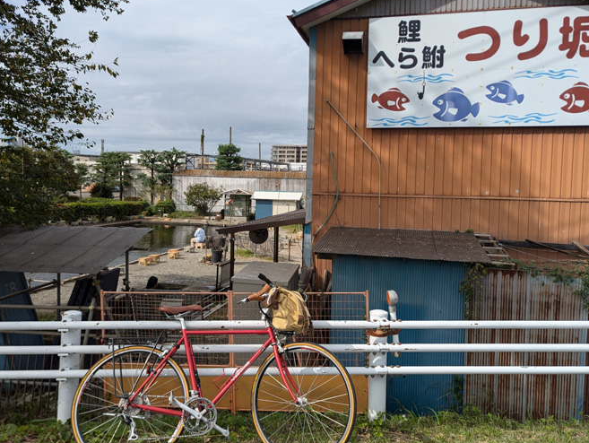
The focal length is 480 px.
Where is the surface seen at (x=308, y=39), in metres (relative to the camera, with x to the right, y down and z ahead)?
(0.29, -3.66, 9.69)

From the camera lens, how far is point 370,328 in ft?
13.2

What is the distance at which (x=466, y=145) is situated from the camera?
29.6 ft

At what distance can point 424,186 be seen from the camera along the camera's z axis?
9207mm

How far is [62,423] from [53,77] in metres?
8.11

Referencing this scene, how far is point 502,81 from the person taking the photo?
8.74m

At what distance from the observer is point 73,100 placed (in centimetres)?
1026

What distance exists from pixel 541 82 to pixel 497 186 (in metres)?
1.96

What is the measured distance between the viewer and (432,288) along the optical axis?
264 inches

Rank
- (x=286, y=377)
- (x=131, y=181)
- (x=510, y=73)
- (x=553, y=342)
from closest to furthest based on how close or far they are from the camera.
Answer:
(x=286, y=377), (x=553, y=342), (x=510, y=73), (x=131, y=181)

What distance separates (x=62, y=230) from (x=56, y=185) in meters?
1.83

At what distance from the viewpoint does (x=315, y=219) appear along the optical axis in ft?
31.9

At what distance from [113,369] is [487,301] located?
4.91 metres

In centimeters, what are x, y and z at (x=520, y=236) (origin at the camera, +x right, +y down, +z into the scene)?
(417, 27, 886)

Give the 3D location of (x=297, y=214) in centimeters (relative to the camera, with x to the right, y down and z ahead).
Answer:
(7, -17, 1235)

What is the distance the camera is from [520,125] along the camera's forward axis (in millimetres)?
8705

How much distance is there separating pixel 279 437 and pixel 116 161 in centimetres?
4739

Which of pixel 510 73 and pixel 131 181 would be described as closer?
pixel 510 73

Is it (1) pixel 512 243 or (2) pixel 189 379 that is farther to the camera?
(1) pixel 512 243

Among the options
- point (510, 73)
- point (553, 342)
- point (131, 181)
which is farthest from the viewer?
point (131, 181)

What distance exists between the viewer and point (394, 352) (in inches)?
166

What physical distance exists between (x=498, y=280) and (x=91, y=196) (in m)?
45.3
